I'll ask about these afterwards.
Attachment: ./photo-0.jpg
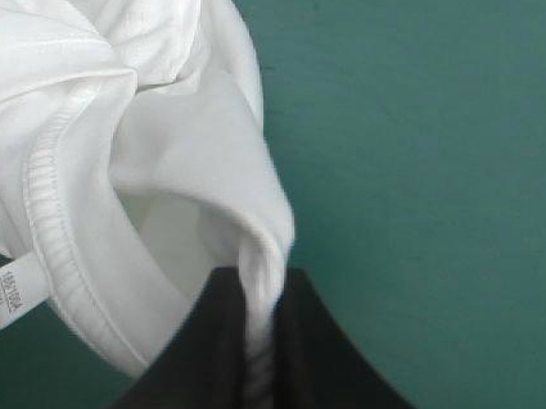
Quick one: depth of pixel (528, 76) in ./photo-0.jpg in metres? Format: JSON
{"answer_m": 0.296}
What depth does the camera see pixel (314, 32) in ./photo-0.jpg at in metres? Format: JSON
{"answer_m": 0.295}
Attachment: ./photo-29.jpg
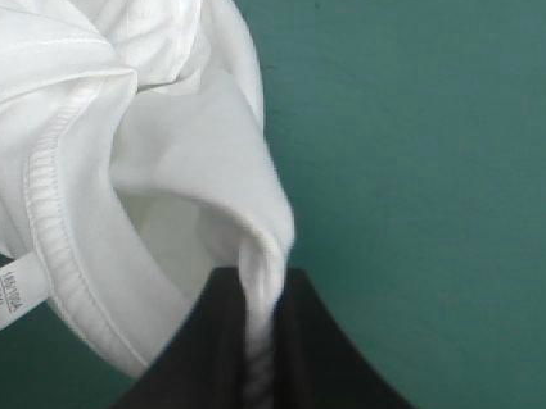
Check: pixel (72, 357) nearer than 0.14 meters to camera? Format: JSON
{"answer": false}
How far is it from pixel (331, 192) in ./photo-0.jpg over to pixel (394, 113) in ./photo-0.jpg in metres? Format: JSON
{"answer_m": 0.048}
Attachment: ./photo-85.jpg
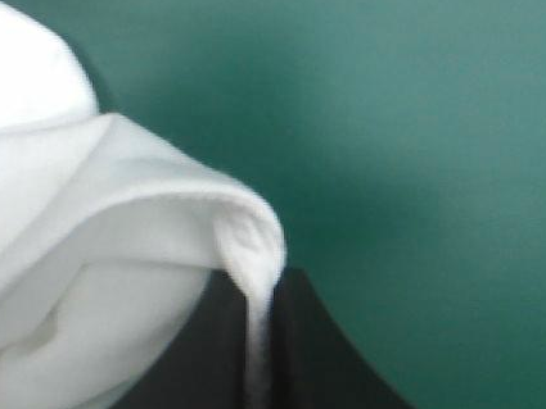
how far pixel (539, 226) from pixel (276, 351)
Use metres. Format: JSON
{"answer_m": 0.102}
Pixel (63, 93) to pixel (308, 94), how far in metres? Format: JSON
{"answer_m": 0.061}
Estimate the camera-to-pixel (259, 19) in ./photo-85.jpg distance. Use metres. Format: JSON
{"answer_m": 0.156}
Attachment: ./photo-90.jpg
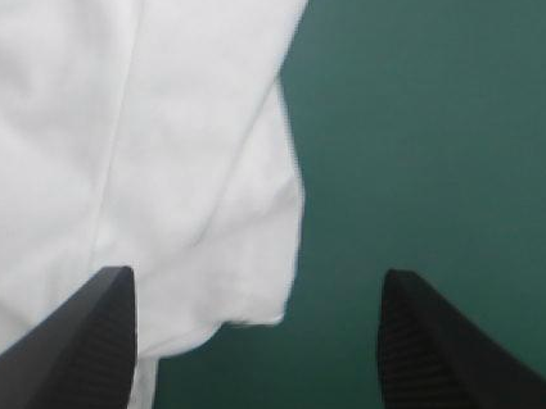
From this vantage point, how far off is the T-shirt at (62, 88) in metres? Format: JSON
{"answer_m": 0.252}
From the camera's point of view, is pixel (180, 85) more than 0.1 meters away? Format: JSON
{"answer": true}
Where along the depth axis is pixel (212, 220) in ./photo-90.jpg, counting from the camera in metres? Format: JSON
{"answer_m": 0.268}
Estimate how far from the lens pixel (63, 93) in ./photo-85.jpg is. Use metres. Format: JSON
{"answer_m": 0.150}
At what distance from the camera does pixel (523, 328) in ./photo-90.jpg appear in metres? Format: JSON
{"answer_m": 0.289}
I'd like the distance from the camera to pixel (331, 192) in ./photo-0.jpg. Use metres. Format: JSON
{"answer_m": 0.297}
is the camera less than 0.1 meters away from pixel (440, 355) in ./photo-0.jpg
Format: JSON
{"answer": false}
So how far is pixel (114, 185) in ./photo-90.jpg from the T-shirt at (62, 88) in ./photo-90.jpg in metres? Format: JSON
{"answer_m": 0.045}
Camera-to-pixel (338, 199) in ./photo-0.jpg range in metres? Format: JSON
{"answer_m": 0.297}
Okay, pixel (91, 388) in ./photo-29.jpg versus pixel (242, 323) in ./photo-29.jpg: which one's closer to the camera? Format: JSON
{"answer": "pixel (242, 323) in ./photo-29.jpg"}
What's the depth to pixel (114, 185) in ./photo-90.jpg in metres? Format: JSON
{"answer_m": 0.261}
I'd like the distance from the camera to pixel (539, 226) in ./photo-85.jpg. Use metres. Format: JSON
{"answer_m": 0.172}
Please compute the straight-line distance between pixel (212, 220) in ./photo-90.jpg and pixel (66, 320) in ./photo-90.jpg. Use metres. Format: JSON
{"answer_m": 0.172}
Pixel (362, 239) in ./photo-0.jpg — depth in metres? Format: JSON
{"answer_m": 0.297}
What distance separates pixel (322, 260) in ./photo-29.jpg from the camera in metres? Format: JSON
{"answer_m": 0.297}
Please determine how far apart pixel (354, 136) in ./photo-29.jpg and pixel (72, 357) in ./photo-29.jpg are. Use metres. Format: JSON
{"answer_m": 0.165}
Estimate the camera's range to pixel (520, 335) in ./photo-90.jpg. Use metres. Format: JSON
{"answer_m": 0.289}
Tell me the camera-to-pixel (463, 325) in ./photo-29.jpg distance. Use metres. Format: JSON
{"answer_m": 0.297}
